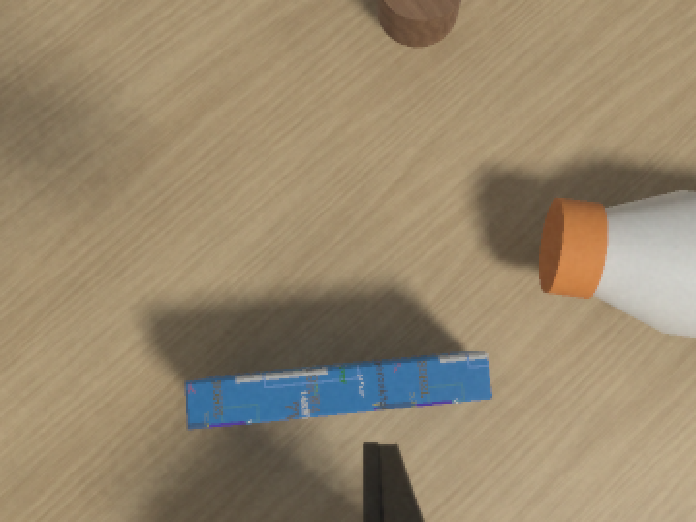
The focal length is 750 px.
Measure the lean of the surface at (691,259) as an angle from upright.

68 degrees

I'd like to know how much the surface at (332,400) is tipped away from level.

0 degrees

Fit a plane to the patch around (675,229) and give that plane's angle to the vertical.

62 degrees

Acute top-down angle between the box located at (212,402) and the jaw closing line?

5 degrees

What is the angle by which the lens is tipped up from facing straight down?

7 degrees

